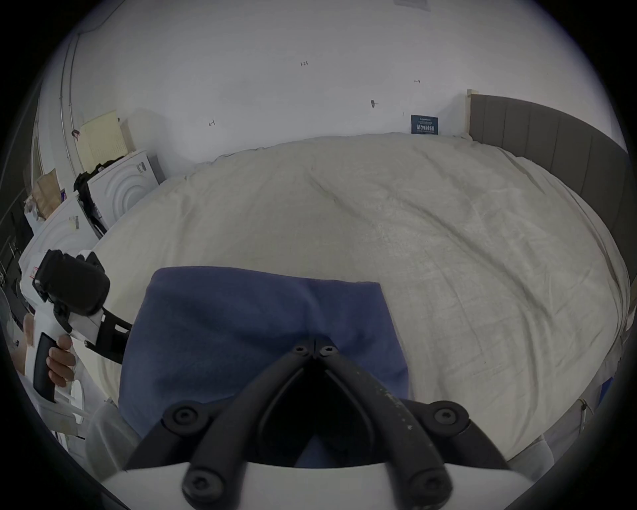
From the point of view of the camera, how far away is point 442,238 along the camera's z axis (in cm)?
18.9

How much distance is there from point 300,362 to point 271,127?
46.61 inches

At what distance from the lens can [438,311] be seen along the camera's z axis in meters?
0.132

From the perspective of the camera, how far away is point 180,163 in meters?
1.057

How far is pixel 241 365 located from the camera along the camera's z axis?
11.5 cm

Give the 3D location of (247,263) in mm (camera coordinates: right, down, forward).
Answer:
(-81, 9, 205)

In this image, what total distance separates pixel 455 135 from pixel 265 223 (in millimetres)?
1209

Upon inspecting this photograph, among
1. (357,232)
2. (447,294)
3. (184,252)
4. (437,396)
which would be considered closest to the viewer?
(437,396)

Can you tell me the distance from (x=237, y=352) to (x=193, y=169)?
3.938ft

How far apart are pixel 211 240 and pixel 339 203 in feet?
0.655

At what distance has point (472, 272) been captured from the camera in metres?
0.149

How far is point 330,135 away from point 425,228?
0.977 metres

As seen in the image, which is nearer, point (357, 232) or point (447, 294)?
point (447, 294)

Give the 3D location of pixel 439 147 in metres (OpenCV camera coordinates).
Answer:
(0.417, -0.372, 0.493)

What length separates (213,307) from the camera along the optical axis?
0.137 metres

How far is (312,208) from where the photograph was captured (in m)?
0.270

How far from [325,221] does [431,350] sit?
0.615 ft

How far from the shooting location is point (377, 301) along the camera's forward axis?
0.146 m

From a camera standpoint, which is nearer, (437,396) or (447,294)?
(437,396)

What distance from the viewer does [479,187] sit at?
26.3cm

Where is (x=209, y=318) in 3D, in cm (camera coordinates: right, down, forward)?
(-9.0, 5.2, 13.4)

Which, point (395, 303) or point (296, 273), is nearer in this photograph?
point (395, 303)

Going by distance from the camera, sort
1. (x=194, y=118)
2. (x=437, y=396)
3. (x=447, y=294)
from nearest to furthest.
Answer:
(x=437, y=396) < (x=447, y=294) < (x=194, y=118)
